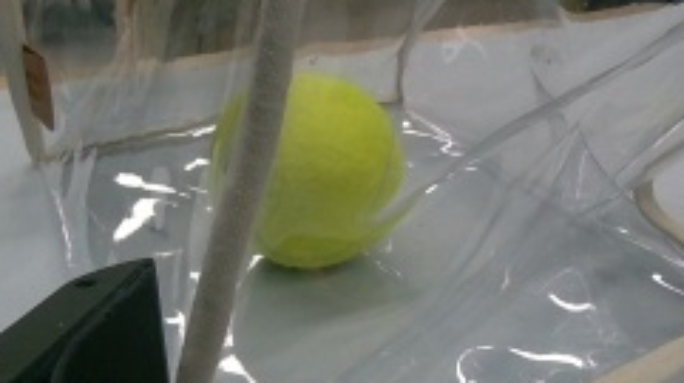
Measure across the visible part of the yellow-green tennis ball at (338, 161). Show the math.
Physical size ≈ 6.4 cm
Opposite edges: (313, 267), (357, 87)
Apparent size = √((357 − 313)² + (267 − 87)²) = 185 px
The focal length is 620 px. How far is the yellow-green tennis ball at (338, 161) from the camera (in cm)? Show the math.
Depth = focal length × physical size / apparent size = 620 × 6.4 / 185 = 21.4 cm
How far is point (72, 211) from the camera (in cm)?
26.0
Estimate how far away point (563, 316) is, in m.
0.216
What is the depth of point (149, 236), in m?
0.247
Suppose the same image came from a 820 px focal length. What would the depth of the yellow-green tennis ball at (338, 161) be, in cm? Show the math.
Depth = focal length × physical size / apparent size = 820 × 6.4 / 185 = 28.4 cm
